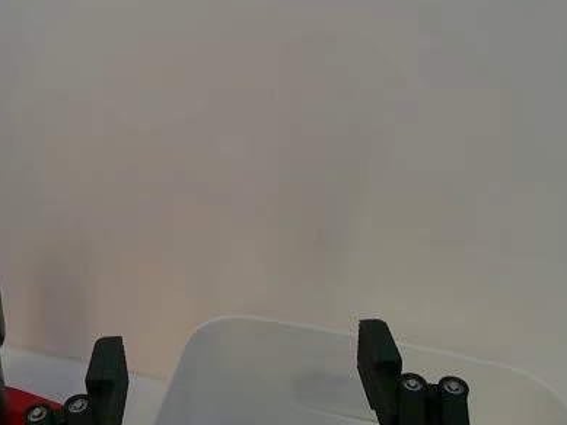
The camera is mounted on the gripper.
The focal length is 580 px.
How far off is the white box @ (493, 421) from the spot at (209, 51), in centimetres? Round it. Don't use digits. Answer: Twenty-five centimetres.
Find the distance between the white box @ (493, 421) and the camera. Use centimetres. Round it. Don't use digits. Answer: Thirty-three centimetres.
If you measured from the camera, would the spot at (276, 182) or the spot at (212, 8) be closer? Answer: The spot at (212, 8).
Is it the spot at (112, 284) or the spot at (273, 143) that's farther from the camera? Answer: The spot at (112, 284).
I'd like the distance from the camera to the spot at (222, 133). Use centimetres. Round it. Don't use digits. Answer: Thirty-two centimetres.
